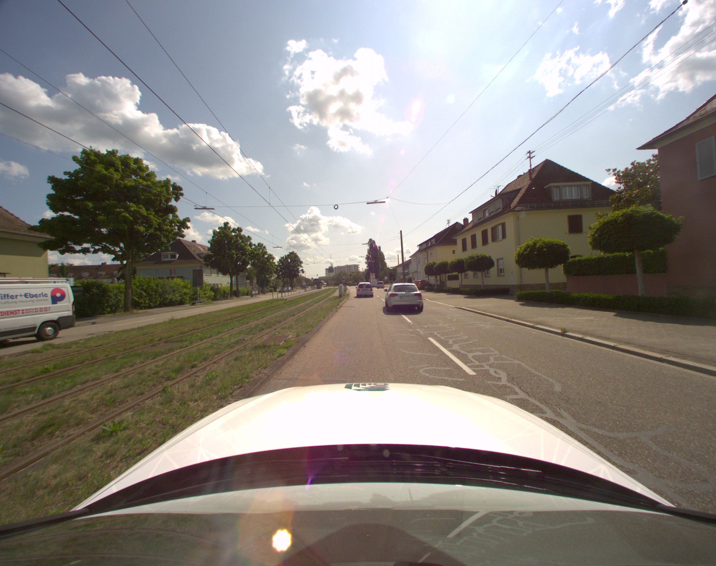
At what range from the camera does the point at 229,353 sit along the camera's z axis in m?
6.35

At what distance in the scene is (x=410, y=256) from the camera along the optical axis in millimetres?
59317

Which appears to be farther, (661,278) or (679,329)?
(661,278)

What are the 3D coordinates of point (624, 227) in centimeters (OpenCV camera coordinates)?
(935, -190, 956)

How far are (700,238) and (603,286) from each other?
4.46m

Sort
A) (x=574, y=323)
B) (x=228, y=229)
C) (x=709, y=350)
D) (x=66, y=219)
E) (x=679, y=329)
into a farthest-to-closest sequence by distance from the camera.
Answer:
(x=228, y=229) > (x=66, y=219) > (x=574, y=323) > (x=679, y=329) > (x=709, y=350)

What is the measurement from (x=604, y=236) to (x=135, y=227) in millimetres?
27449

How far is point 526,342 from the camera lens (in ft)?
21.0

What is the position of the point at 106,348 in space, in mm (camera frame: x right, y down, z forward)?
(-7690, 1975, 8033)

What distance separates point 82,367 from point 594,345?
11.3 m

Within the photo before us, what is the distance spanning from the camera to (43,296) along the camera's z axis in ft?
33.0

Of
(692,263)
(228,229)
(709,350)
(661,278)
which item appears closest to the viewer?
(709,350)

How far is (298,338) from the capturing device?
287 inches

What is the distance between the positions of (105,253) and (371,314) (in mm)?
19833

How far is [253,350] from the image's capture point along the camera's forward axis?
6.30m

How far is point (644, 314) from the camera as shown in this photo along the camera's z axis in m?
8.77

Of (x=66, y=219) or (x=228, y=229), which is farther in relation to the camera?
(x=228, y=229)

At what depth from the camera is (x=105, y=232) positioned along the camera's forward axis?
804 inches

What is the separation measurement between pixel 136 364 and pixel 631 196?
19.9m

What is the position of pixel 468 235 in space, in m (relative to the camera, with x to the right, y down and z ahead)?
(11.90, -5.13, 30.15)

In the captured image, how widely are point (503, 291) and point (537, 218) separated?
648 cm

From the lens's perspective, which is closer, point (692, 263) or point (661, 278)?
point (692, 263)

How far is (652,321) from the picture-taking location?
748 centimetres
